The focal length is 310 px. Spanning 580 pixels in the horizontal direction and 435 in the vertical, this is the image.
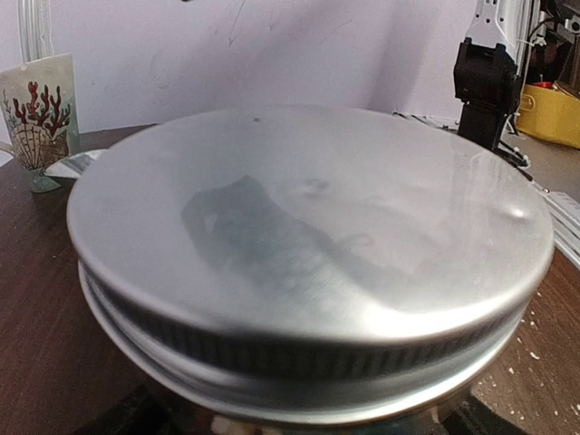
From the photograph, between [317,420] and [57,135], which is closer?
[317,420]

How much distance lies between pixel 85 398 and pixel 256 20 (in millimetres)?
559

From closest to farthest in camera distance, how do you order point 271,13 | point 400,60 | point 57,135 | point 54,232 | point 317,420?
point 317,420 < point 54,232 < point 57,135 < point 271,13 < point 400,60

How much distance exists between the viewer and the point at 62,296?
142mm

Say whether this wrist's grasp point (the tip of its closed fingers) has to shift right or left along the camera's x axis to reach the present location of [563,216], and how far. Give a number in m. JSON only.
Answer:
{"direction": "right", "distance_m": 0.290}

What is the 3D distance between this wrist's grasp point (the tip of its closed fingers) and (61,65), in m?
0.340

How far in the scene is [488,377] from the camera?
0.113 metres

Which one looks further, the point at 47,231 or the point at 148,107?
the point at 148,107

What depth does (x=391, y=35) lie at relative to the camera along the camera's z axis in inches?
19.05

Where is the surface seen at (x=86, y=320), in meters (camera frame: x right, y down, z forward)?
(-0.114, 0.050, 0.132)

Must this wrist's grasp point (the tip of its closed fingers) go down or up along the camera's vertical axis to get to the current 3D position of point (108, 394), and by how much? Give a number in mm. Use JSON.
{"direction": "down", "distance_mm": 20}

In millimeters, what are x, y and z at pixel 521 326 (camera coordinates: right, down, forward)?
(129, 57, 137)

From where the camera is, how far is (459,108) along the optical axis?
22.70 inches

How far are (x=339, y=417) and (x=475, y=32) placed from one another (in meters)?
0.428

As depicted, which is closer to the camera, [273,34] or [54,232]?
[54,232]

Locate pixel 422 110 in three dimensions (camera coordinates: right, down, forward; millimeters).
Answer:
(262, -245, 573)

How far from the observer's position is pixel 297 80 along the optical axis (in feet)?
1.688

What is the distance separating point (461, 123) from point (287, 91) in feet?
1.019

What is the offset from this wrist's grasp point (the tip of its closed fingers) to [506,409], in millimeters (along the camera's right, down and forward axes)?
(93, 29, 5)

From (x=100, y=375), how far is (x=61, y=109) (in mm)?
270

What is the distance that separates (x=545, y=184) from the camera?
1.036 ft

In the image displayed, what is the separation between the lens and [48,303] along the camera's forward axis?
137mm

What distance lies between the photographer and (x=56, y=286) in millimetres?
149

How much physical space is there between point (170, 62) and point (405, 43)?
44.3 centimetres

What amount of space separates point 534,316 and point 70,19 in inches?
30.09

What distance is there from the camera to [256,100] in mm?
524

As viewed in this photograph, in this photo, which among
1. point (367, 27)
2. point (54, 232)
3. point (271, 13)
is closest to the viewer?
point (54, 232)
